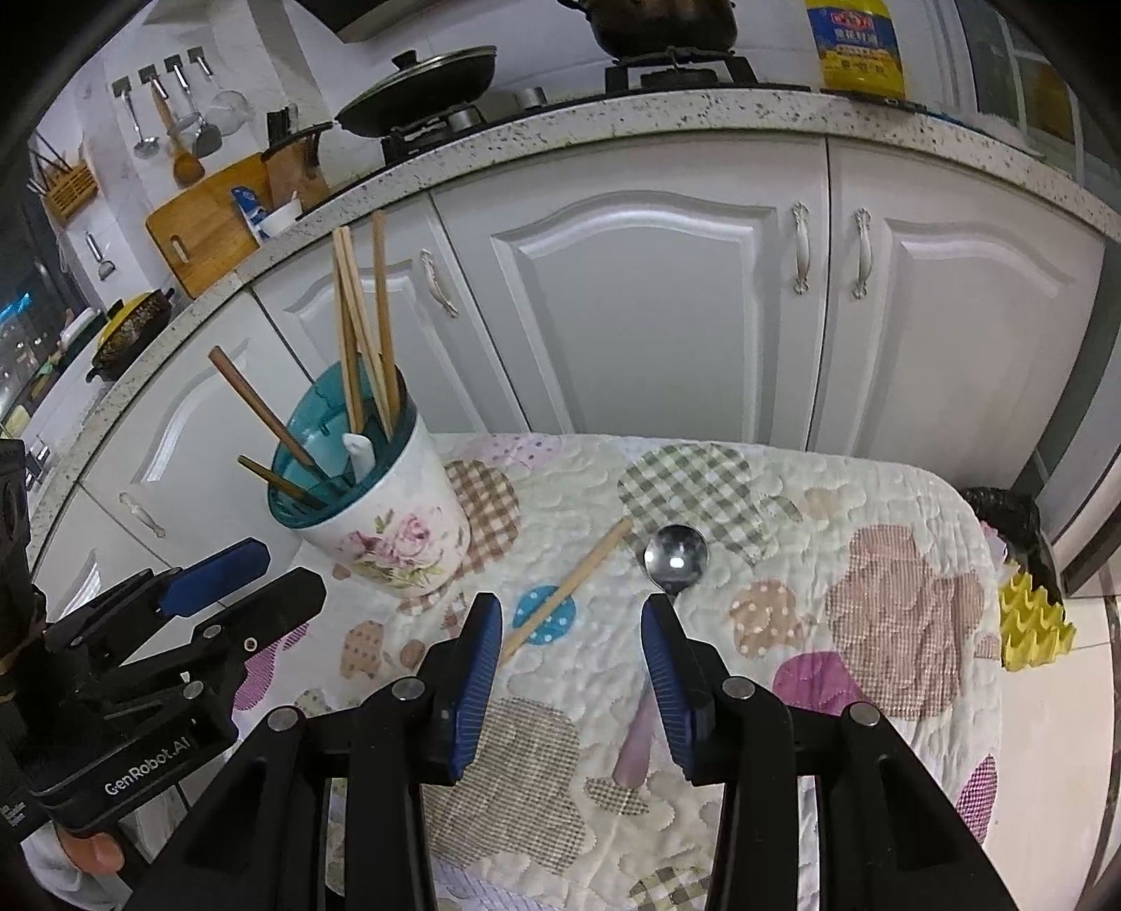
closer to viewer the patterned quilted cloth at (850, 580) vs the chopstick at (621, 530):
The patterned quilted cloth.
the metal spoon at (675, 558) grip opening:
4 centimeters.
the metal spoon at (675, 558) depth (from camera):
25 centimeters.
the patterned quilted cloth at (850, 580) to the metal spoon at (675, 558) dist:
12 centimeters.
